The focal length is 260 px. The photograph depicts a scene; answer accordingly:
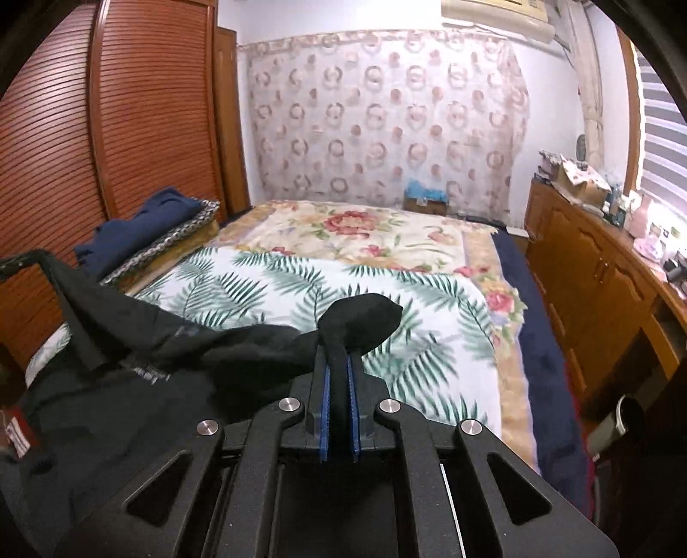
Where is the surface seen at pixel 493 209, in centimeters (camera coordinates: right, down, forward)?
(121.7, -58.8, 174.6)

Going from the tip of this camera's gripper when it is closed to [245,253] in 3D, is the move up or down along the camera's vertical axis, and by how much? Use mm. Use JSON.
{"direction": "up", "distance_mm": 95}

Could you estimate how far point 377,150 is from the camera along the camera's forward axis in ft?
5.99

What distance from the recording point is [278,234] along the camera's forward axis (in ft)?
3.92

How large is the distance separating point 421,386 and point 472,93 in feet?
6.69

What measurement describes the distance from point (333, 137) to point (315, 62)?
26.67 inches

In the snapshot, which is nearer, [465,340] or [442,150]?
[465,340]

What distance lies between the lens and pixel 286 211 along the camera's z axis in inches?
55.04

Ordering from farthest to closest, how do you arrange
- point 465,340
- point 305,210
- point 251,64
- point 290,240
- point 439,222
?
1. point 251,64
2. point 305,210
3. point 439,222
4. point 290,240
5. point 465,340

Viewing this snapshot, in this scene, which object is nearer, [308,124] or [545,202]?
[545,202]

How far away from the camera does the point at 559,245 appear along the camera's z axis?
3.820 feet

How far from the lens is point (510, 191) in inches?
64.56

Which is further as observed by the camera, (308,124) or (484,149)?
(308,124)

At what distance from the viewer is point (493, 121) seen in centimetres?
138.7

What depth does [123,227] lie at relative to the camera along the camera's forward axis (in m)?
0.39

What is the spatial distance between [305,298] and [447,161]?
185.8 cm

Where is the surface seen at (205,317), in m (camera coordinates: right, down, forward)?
(-0.174, 0.043, 0.322)

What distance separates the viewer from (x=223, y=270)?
420mm

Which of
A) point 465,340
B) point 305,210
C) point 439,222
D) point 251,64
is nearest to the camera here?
point 465,340

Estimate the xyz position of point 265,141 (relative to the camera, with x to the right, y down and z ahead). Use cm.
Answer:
(-61.3, -124.8, 200.3)

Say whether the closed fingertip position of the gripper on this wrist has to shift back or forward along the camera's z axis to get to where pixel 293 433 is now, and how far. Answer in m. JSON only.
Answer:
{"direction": "back", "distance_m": 0.063}

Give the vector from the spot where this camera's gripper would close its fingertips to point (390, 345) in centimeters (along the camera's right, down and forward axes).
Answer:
(5.6, 2.8, 14.5)

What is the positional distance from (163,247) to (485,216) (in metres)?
2.08

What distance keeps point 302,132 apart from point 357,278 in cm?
197.0

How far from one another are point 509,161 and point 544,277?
88.4 centimetres

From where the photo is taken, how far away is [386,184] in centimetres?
195.1

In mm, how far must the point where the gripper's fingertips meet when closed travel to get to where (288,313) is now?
206
